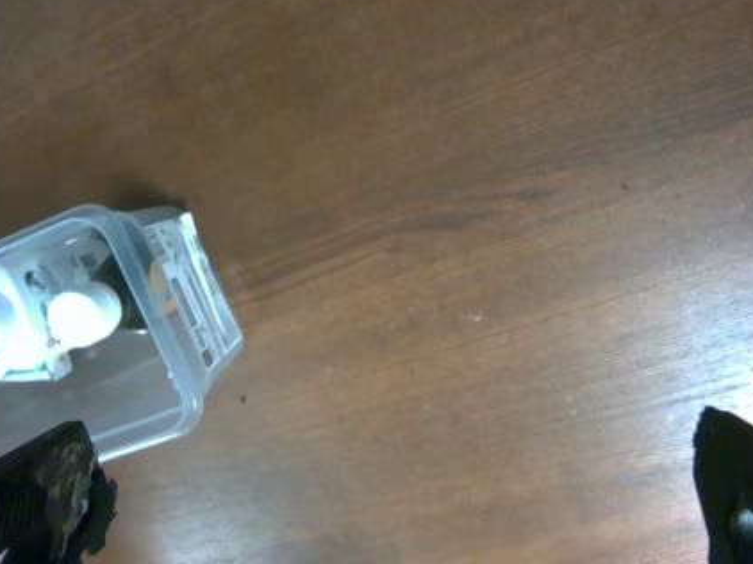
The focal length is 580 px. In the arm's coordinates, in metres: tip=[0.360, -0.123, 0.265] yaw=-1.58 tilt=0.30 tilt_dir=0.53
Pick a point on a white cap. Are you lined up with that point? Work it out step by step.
White cap: pixel (84, 311)
Going straight down, the gripper lands at: (442, 220)
Offset right in the image ≈ -0.172 m
Offset up in the image ≈ -0.034 m
Image right, in the arm's axes = (cos(yaw), sin(yaw)) = (cos(-1.58), sin(-1.58)) = (-0.009, -1.000)
Image up, in the arm's axes = (-sin(yaw), cos(yaw)) = (1.000, -0.009)
Move = offset right * image right + offset up * image up = -0.172 * (-0.009, -1.000) + (-0.034) * (1.000, -0.009) = (-0.032, 0.172) m
Target = tip + move = (0.360, -0.123) + (-0.032, 0.172) = (0.328, 0.049) m
Distance to move = sqrt((-0.032)^2 + 0.172^2) = 0.175 m
Lined up (within 0.02 m)? 0.175 >= 0.02, so no
